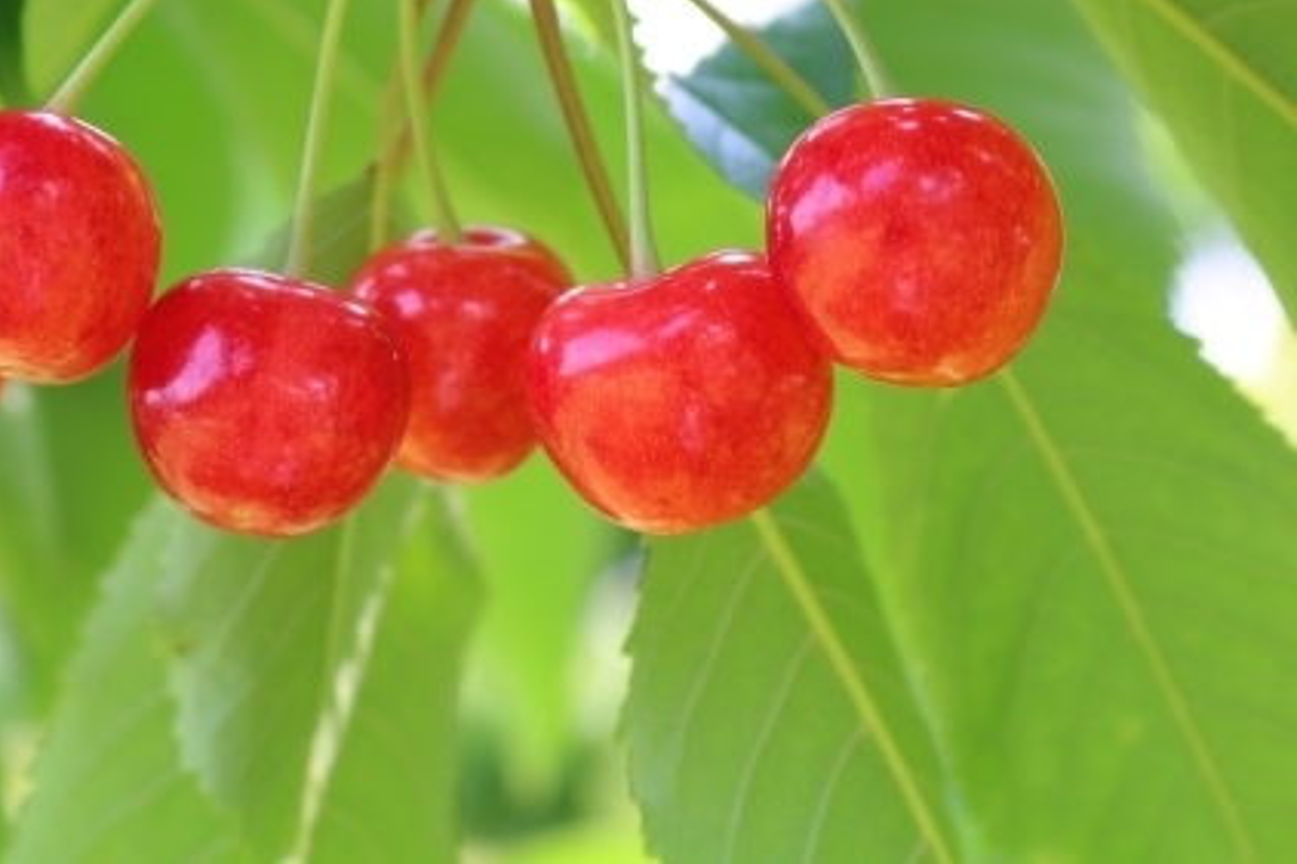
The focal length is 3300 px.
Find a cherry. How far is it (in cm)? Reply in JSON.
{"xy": [914, 238], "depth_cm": 23.6}
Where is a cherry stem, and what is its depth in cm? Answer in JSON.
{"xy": [625, 59], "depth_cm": 25.7}
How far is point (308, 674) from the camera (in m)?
0.308
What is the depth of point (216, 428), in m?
0.249
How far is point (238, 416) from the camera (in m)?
0.249
